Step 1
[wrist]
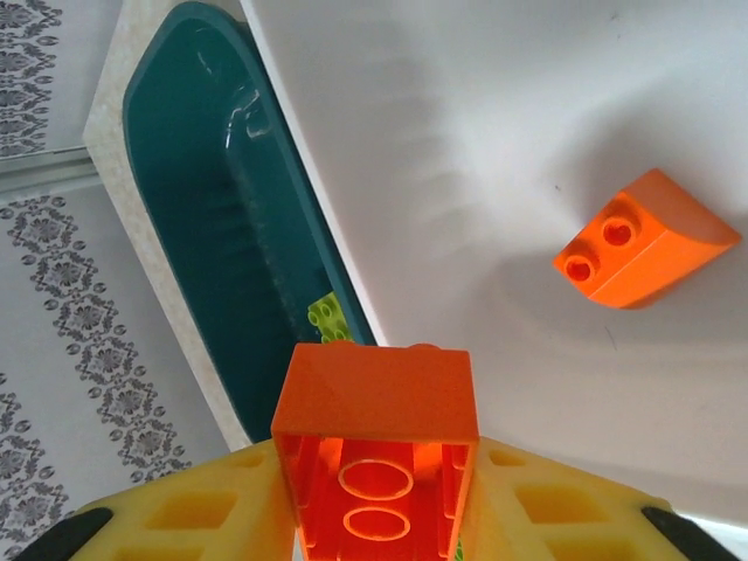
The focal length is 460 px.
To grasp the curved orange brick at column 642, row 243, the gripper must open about 4.1 cm.
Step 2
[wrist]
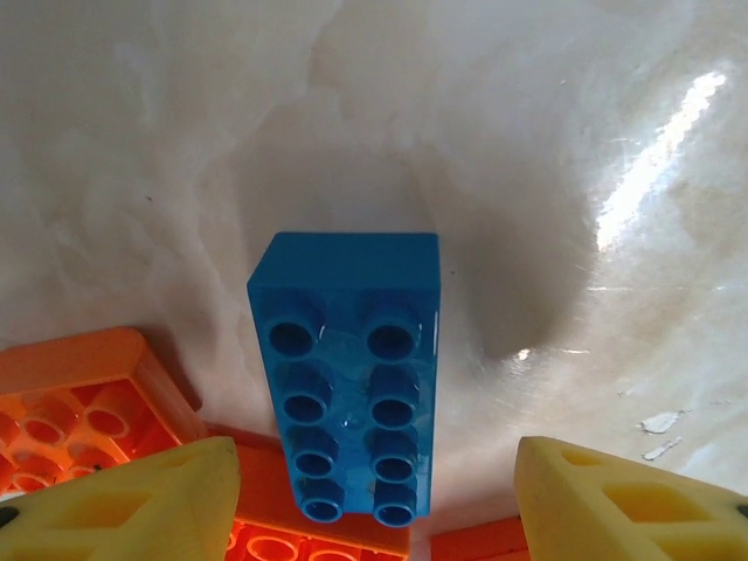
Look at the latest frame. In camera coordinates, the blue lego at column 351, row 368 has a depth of 8.1 cm.
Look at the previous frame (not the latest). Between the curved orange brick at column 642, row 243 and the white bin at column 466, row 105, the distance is 8.6 cm.
